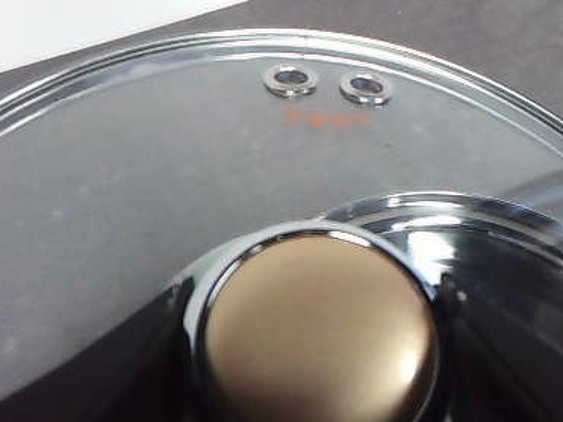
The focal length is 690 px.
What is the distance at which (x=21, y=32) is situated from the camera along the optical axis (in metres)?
0.717

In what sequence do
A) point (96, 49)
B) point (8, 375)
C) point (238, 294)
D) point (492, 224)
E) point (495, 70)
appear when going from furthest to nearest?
point (96, 49)
point (495, 70)
point (492, 224)
point (8, 375)
point (238, 294)

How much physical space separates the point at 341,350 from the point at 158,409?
0.093ft

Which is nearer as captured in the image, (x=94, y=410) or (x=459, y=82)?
(x=94, y=410)

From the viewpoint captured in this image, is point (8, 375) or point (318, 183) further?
point (318, 183)

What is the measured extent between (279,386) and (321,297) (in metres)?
0.015

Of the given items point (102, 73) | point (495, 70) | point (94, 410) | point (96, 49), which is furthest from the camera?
point (96, 49)

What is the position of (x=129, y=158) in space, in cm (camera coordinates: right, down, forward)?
(-4.0, -1.4, 18.2)

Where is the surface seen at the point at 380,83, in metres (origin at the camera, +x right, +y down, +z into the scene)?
(0.029, -0.038, 0.200)

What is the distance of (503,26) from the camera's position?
2.387 ft

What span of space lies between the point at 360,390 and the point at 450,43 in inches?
26.36

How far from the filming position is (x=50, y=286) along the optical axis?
0.533 ft

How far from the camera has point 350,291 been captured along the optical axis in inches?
4.37

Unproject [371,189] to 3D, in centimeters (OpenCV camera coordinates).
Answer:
(2.4, -0.6, 17.9)

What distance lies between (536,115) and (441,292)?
0.321 ft

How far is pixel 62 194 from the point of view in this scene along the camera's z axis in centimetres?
17.6

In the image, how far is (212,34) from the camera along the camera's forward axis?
20.2cm

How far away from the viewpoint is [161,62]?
198 millimetres

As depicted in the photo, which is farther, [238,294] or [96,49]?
[96,49]

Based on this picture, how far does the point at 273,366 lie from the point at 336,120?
0.102 meters

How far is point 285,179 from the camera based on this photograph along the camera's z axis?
0.591ft

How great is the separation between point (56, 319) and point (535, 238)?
0.115m

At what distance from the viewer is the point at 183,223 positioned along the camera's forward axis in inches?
6.75
